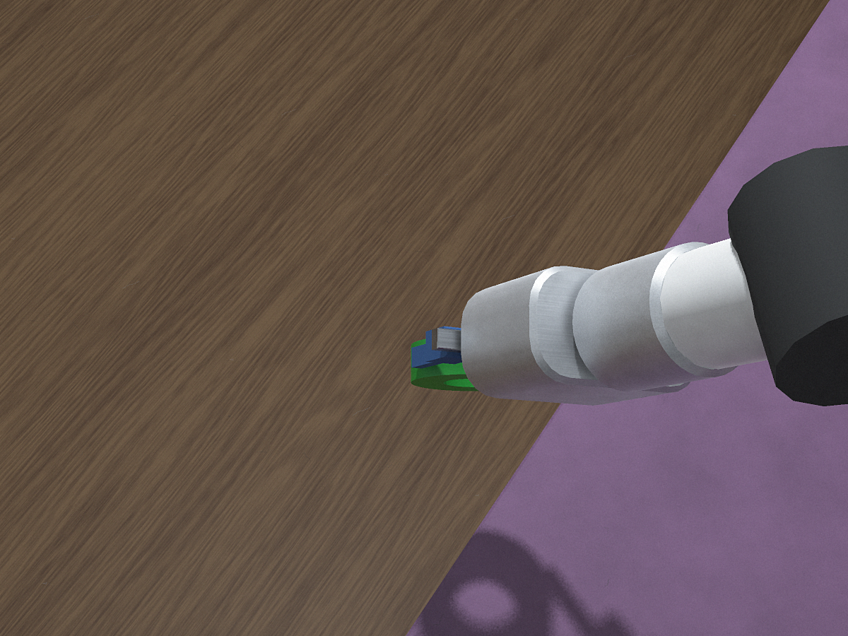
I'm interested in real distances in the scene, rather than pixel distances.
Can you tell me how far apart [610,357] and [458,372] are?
120mm

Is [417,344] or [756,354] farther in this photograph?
[417,344]

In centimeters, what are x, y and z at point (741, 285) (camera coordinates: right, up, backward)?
(11.6, 1.2, -52.9)

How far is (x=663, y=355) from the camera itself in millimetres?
573

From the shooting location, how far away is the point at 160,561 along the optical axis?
1.699 m

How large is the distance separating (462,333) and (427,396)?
117.7 cm

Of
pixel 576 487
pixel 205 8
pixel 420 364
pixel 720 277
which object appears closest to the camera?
pixel 720 277

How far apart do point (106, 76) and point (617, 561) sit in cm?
153.8

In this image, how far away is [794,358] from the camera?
49.6 cm

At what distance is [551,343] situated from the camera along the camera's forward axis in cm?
61.2

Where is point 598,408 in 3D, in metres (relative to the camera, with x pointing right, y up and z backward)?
(0.103, -0.053, -0.853)

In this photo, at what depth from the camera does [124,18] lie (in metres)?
2.207

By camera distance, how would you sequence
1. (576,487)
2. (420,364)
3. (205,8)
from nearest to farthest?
(420,364) → (576,487) → (205,8)

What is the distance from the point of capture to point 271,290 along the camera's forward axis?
6.305 ft

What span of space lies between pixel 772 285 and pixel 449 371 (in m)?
0.232

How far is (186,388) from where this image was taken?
1835 mm

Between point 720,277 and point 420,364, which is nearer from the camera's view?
point 720,277

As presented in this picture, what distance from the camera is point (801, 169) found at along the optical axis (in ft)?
1.680

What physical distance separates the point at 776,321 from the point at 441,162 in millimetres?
1570

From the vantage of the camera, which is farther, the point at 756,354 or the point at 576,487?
the point at 576,487

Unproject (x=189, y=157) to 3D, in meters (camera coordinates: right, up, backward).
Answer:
(-0.331, 0.227, -2.052)

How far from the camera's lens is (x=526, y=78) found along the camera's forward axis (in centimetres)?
214.4

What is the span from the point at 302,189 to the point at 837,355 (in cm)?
156.6
